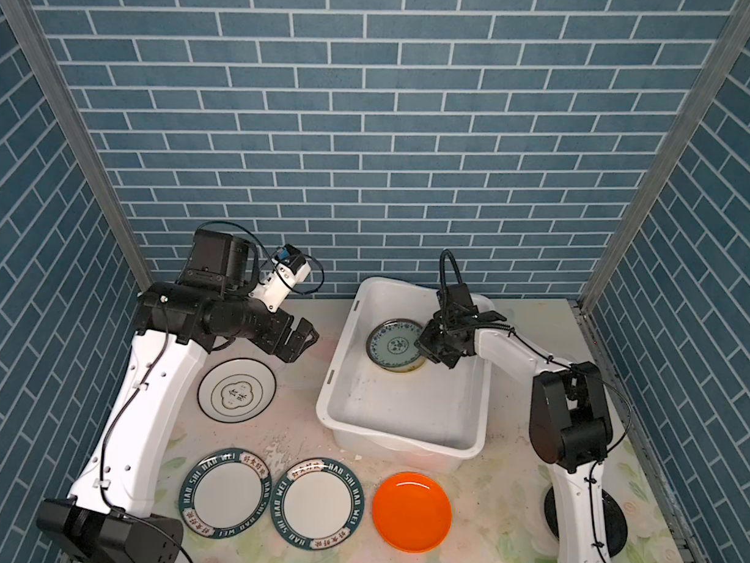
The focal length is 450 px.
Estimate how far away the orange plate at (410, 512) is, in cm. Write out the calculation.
Endpoints: (371, 512), (450, 512)
Physical size ≈ 15.3 cm
Apparent size = 450 - 371 = 79 px
Depth = focal length * physical size / apparent size = 450 * 15.3 / 79 = 87.2 cm
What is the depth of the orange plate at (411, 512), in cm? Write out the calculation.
Endpoints: (411, 470), (411, 553)
Physical size ≈ 15.3 cm
Apparent size = 553 - 470 = 83 px
Depth = focal length * physical size / apparent size = 450 * 15.3 / 83 = 83.0 cm
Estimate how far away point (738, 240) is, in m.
0.782
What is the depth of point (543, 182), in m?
1.005
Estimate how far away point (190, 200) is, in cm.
103.3
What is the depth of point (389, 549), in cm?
83.1
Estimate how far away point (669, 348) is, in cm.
94.7
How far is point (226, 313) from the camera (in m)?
0.521
